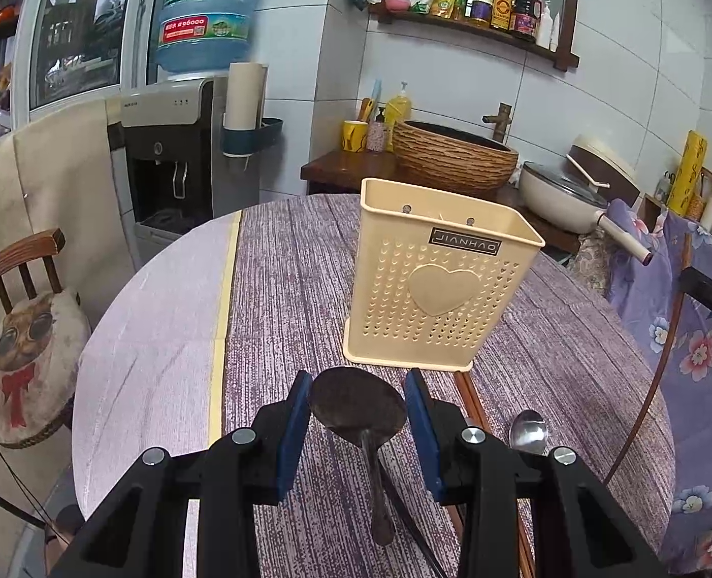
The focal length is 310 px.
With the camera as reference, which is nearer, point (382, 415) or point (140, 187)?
point (382, 415)

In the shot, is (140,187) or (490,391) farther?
(140,187)

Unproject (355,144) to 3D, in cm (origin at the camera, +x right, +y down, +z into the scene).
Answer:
(-0.2, -49.4, 98.7)

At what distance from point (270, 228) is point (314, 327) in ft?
0.735

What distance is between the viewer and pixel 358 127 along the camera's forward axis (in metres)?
0.954

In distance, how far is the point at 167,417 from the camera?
0.206 m

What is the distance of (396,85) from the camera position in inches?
38.25

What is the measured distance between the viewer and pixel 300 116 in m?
0.769

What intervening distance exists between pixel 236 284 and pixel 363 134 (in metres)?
0.831

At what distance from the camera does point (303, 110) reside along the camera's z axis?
75.6 centimetres

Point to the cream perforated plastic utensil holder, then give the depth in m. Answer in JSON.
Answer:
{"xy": [439, 282], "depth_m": 0.226}

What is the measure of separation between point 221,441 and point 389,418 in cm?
6.5

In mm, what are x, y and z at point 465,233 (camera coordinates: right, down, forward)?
(74, -38, 199)

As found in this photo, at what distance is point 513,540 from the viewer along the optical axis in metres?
0.039

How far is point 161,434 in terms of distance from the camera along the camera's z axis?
19.3 centimetres

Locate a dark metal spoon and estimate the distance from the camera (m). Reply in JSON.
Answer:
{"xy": [357, 405], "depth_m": 0.112}

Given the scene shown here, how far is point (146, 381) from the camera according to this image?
22.8 centimetres

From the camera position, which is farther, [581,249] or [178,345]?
[581,249]

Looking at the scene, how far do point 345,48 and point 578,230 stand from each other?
87.5 centimetres

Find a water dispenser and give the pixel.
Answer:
(175,160)
